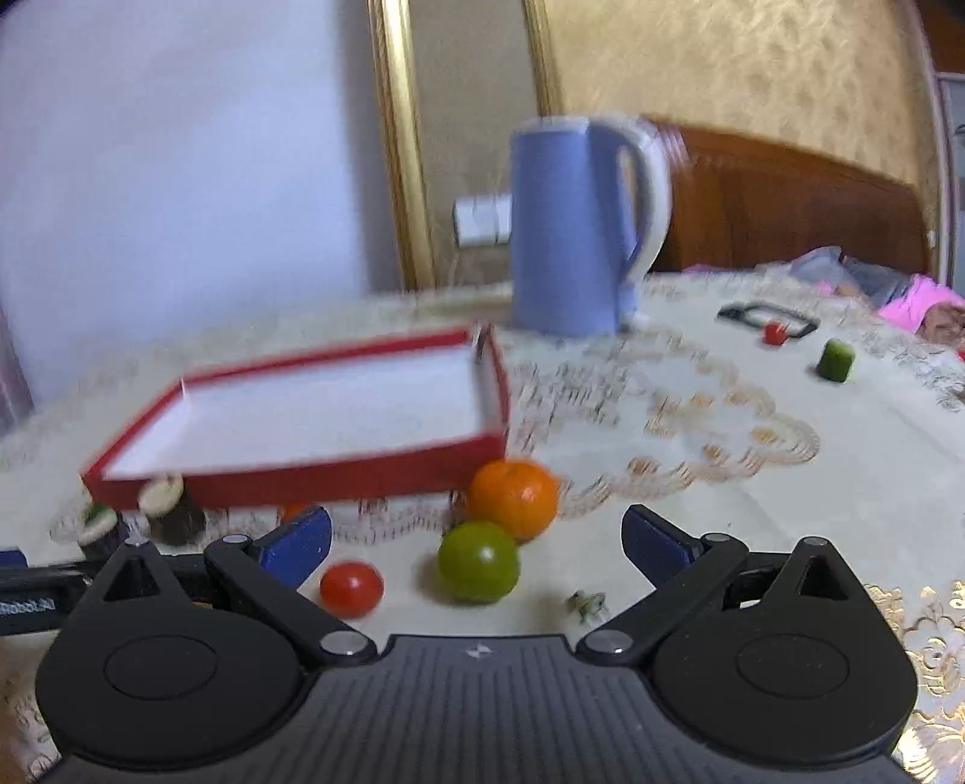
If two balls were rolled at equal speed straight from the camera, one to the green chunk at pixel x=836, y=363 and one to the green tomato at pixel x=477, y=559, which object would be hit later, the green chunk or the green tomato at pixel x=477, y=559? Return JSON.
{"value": "the green chunk"}

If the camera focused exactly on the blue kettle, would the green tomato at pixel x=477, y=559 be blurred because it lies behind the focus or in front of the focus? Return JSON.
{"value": "in front of the focus"}

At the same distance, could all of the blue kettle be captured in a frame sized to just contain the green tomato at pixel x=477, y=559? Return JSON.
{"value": "no"}

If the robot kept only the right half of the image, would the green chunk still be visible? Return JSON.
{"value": "yes"}

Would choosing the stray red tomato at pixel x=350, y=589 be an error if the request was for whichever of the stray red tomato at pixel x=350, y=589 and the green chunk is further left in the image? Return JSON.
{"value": "no"}

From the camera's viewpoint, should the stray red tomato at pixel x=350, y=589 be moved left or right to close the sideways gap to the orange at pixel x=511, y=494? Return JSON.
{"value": "right"}

